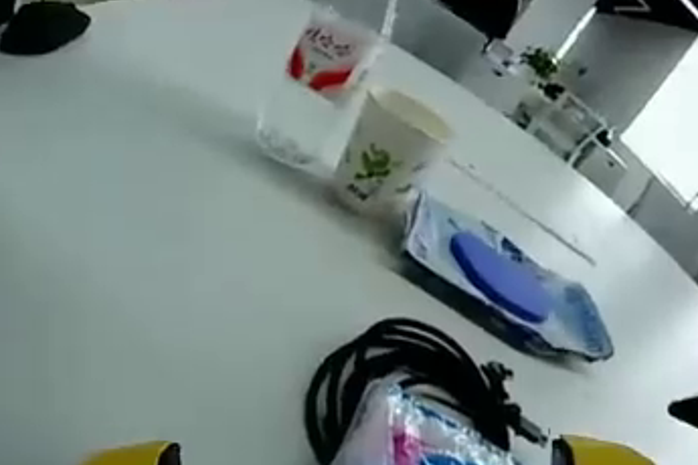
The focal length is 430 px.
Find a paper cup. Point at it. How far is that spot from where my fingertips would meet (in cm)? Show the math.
Where the fingertips would meet: pixel (358, 423), depth ≈ 12.4 cm
Paper cup: pixel (401, 136), depth ≈ 26.8 cm
Ahead = object depth − fingertip depth = 26.8 − 12.4 = 14.4 cm
Right of the fingertips ≈ 2.5 cm
Down from the fingertips ≈ -12.9 cm
Straight-line distance = √(ahead² + right² + down²) = √(14.4² + 2.5² + (-12.9)²) = 19.5 cm
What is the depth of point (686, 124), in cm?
294.3
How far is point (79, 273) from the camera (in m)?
0.16
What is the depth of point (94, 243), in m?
0.18
